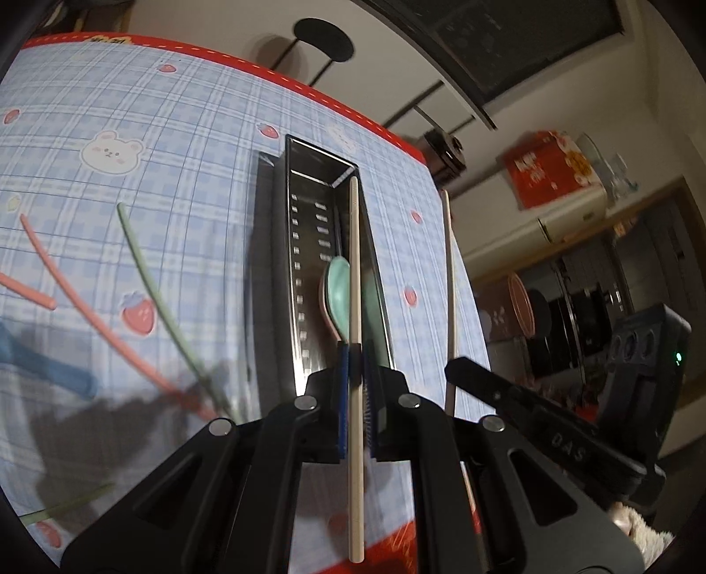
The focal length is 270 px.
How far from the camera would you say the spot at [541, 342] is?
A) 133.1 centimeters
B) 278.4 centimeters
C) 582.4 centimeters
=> B
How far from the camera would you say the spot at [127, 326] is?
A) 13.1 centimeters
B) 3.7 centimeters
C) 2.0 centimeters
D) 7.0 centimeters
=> A
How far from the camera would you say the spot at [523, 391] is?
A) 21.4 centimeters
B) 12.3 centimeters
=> B
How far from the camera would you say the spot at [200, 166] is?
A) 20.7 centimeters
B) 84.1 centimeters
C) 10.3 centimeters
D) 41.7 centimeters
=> A
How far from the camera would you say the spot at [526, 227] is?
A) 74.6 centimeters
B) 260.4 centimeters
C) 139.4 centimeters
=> C
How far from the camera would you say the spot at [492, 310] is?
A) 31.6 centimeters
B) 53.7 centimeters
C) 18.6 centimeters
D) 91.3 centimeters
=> D
